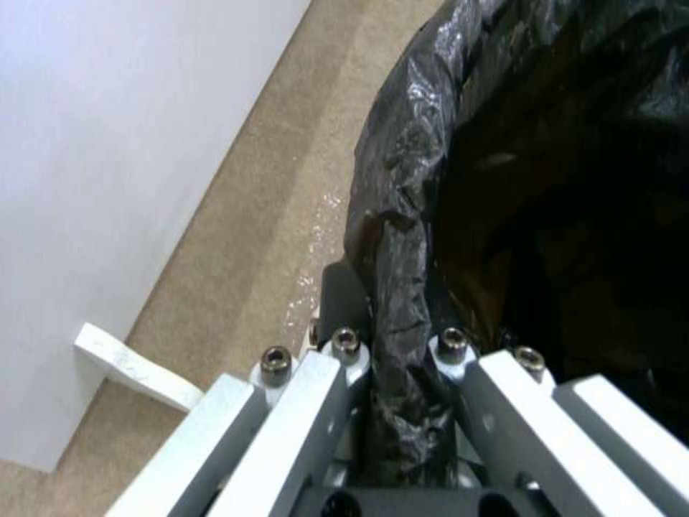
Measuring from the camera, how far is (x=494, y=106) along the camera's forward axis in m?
0.152

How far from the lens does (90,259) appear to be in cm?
42.6

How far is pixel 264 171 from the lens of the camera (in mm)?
696

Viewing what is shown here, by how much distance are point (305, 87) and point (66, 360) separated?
23.54 inches

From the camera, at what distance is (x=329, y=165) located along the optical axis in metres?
0.713

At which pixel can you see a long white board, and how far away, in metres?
[107, 158], 0.417 metres

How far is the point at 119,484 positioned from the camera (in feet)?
1.500

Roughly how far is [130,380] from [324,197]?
0.388m

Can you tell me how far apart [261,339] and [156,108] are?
0.955 feet

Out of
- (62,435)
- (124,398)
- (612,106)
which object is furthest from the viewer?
(124,398)

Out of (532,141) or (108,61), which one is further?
(108,61)

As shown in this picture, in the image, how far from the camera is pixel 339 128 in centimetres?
75.8

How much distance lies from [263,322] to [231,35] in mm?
379

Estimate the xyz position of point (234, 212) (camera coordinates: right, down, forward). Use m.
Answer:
(-0.204, -0.062, 0.649)

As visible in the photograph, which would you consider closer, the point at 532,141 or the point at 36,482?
the point at 532,141

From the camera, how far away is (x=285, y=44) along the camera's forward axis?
83.4 cm

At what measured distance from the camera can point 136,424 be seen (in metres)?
0.489

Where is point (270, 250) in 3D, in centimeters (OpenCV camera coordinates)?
(-13.1, -0.9, 62.2)
